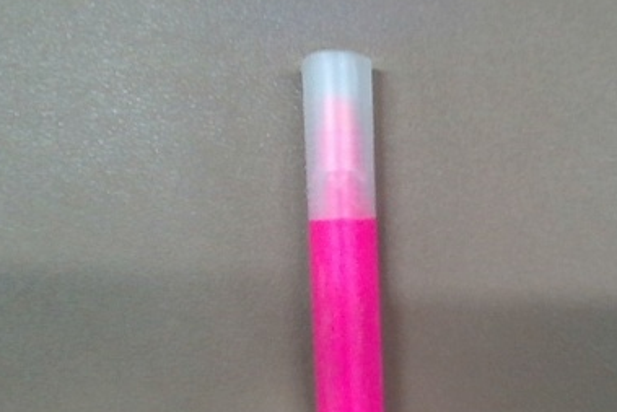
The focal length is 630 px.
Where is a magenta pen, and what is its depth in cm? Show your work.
Location: (337, 77)
Opposite edges: (314, 341), (380, 338)
Size in pixels = √((380 - 314)² + (341 - 338)²) = 66 px
Real size ≈ 1.5 cm
Depth = focal length · real size / size in pixels = 630 · 1.5 / 66 = 14.3 cm
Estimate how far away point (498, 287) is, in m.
0.148
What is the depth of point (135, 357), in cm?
15.4
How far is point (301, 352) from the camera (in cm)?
15.2
